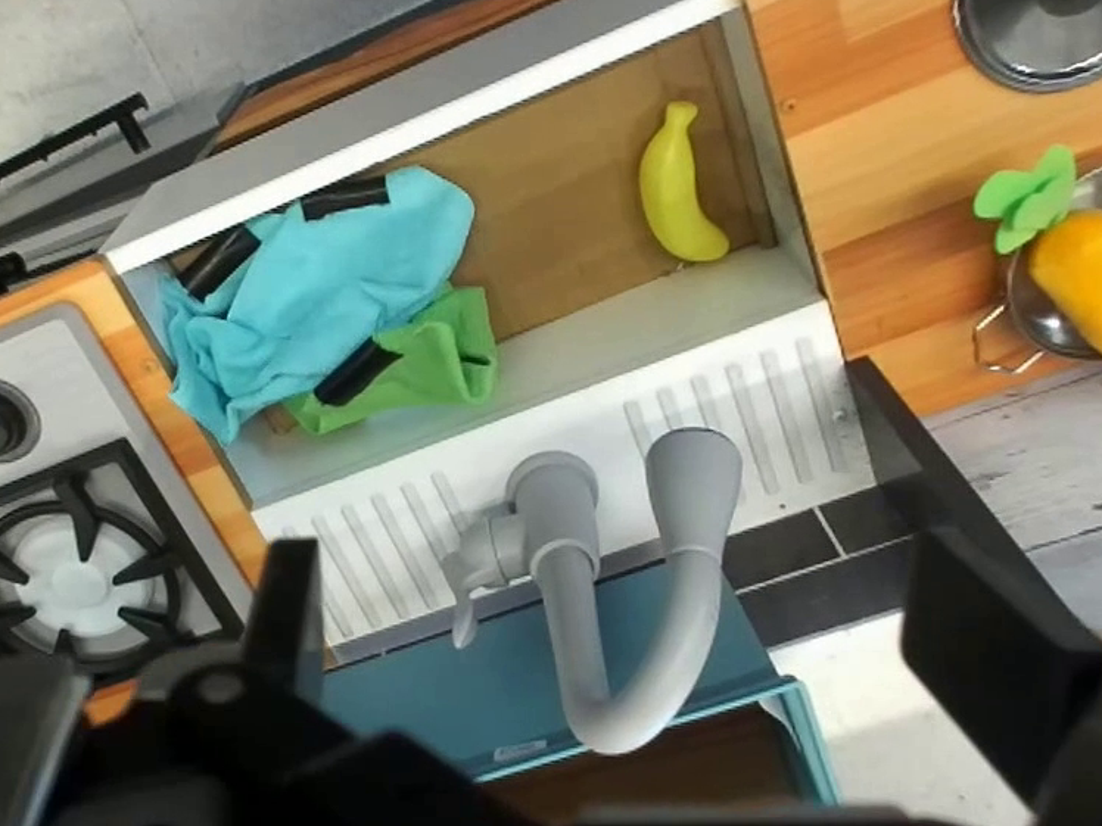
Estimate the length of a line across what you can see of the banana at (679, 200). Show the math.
Physical span ≈ 7.5 cm
Opposite edges: (662, 124), (693, 260)
Apparent span = √((693 − 662)² + (260 − 124)²) = 139 px
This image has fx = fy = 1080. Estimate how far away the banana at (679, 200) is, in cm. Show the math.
Depth = focal length × physical span ÷ apparent span = 1080 × 7.5 ÷ 139 = 58.3 cm
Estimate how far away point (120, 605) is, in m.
0.62
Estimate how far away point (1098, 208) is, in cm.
49.0
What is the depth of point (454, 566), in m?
0.56
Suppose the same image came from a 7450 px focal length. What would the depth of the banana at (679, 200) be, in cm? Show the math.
Depth = focal length × physical span ÷ apparent span = 7450 × 7.5 ÷ 139 = 402.0 cm
